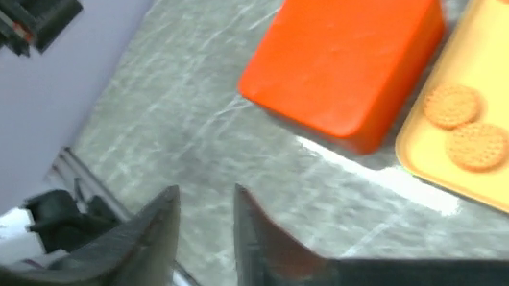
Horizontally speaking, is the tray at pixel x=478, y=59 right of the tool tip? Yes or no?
Yes.

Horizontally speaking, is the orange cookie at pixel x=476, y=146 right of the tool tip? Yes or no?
Yes.

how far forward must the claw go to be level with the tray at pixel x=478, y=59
24.0 cm.

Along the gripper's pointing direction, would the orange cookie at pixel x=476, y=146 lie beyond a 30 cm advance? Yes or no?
No.

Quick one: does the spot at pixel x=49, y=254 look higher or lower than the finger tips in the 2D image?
Lower.

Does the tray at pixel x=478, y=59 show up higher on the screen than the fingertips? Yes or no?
Yes.

